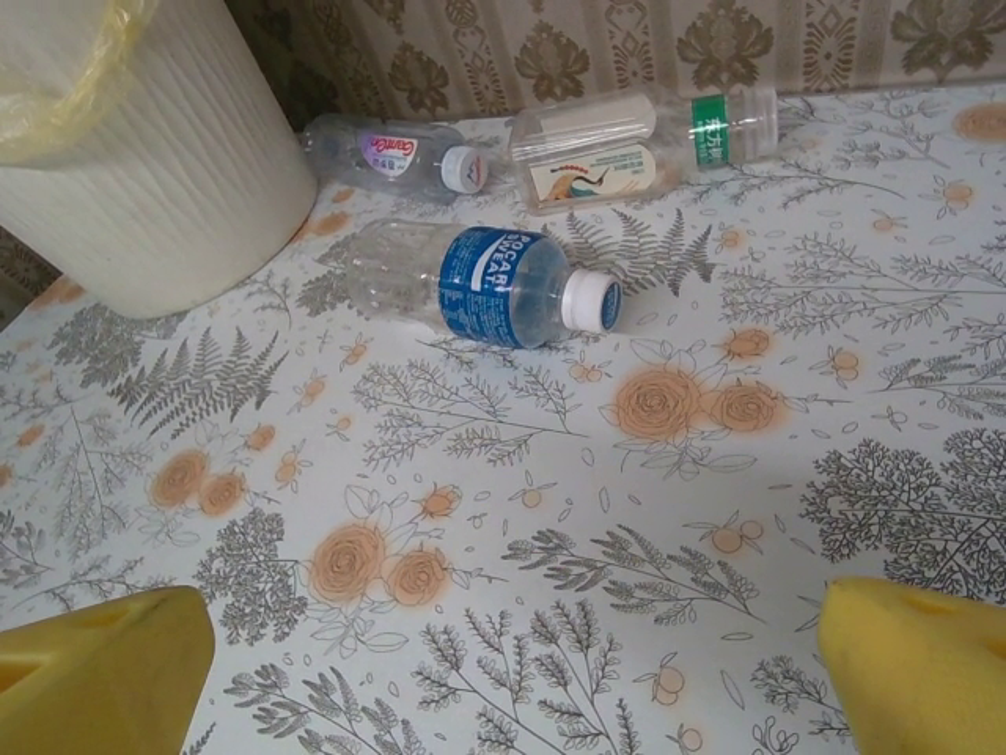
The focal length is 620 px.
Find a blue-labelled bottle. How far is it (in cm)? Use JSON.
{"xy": [500, 287], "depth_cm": 31.0}
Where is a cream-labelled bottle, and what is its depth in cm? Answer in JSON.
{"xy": [634, 142], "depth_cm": 37.2}
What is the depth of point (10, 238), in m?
0.630
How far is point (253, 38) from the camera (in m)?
0.628
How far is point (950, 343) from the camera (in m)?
0.276
